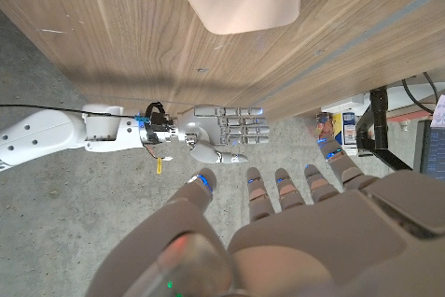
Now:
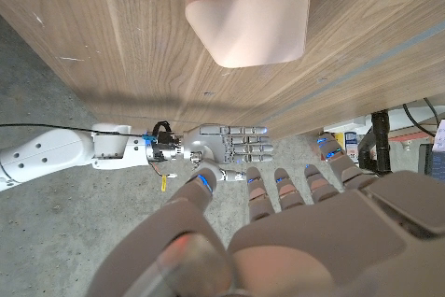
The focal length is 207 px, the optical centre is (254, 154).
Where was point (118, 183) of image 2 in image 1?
[114, 167]
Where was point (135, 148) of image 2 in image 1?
[128, 130]
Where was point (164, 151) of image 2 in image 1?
[158, 133]
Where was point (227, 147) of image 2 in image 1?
[222, 128]
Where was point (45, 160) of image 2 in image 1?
[35, 142]
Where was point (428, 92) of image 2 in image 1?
[428, 66]
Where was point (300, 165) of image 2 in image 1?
[298, 148]
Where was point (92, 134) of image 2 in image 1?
[83, 115]
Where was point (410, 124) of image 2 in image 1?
[409, 103]
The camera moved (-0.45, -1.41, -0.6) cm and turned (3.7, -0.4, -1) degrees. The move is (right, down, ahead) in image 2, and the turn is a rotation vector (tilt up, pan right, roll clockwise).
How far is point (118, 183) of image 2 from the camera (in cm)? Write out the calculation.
Same point in image 1: (114, 167)
Lens distortion: small
With the camera's turn undone = (114, 167) rotated by (-3.7, 0.4, 1) degrees = (115, 178)
Shift in y = 178 - 183 = -5 px, too small to triangulate
Depth by eye: about 78.5 cm
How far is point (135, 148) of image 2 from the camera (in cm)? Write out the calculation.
Same point in image 1: (128, 130)
Lens distortion: small
With the camera's turn undone = (128, 130) rotated by (-3.7, 0.4, 1) degrees = (131, 141)
Shift in y = 141 - 148 = -7 px, too small to triangulate
Depth by eye: about 46.1 cm
